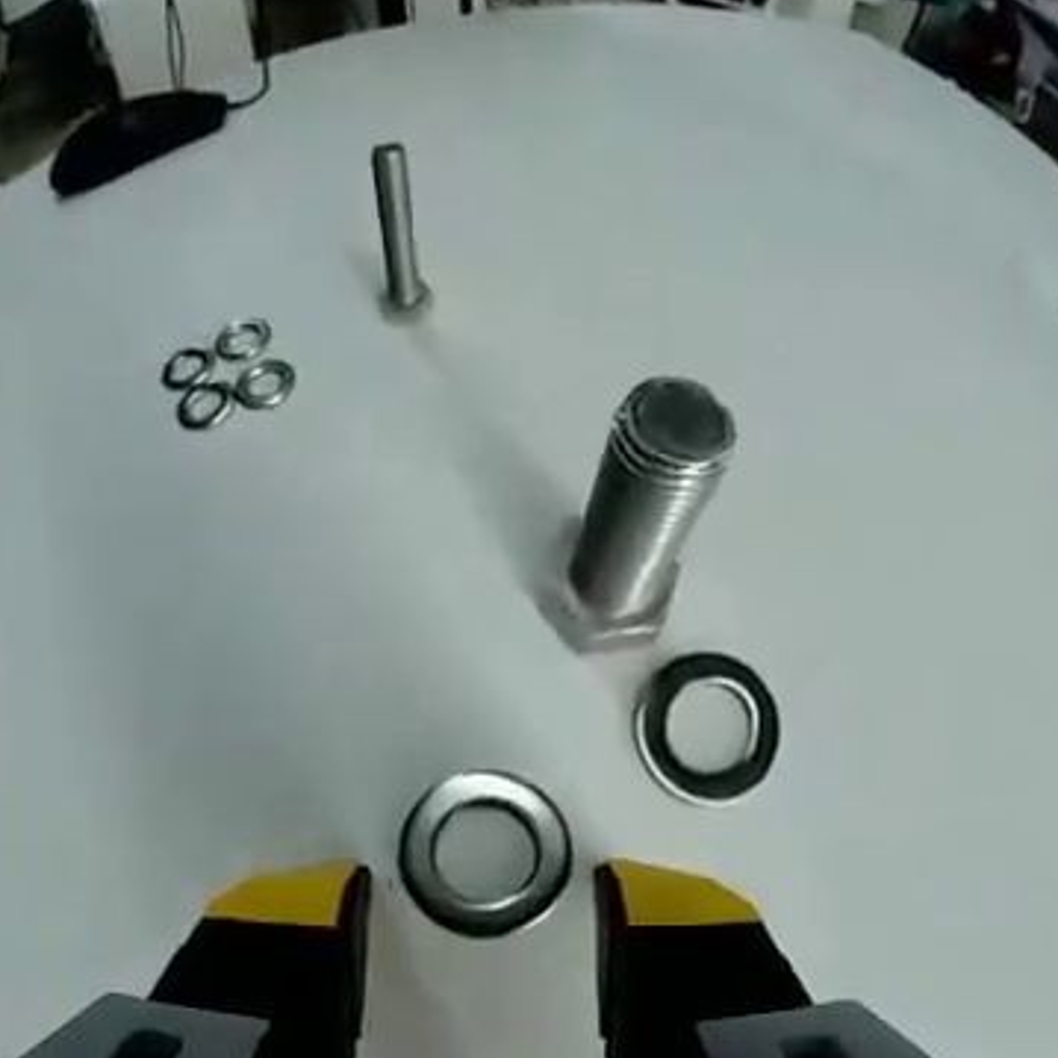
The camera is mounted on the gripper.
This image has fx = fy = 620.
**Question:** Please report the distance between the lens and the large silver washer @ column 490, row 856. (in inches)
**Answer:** Around 4.9 inches.

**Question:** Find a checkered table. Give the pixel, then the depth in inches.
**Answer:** Not in this picture.

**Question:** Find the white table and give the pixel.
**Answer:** column 944, row 419

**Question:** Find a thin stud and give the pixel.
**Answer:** column 399, row 225

